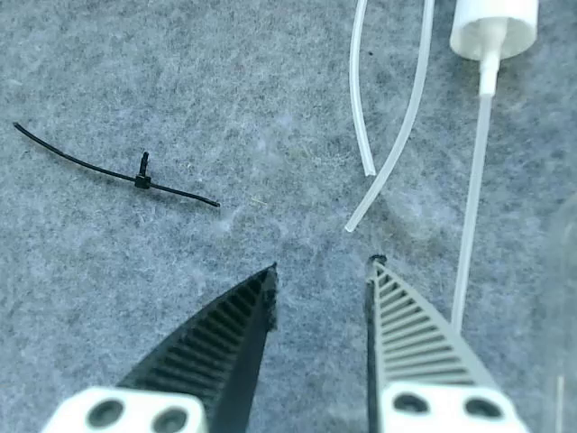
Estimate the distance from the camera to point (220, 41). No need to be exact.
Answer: 16 cm
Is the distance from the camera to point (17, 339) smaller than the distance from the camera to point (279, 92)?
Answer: no
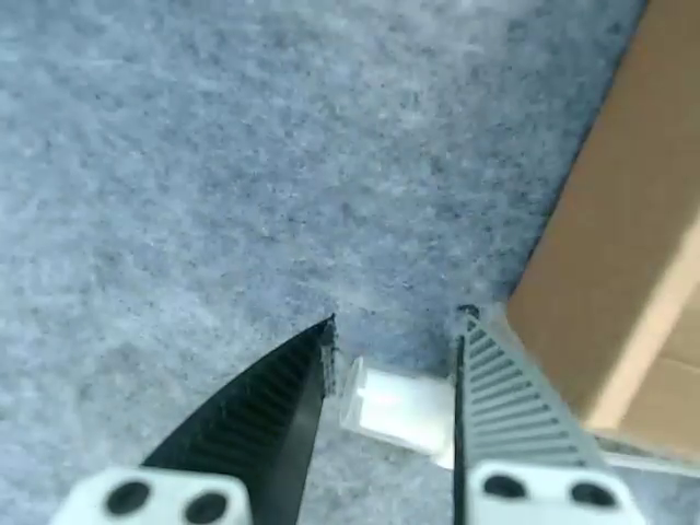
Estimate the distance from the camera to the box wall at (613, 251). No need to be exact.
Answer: 8 cm
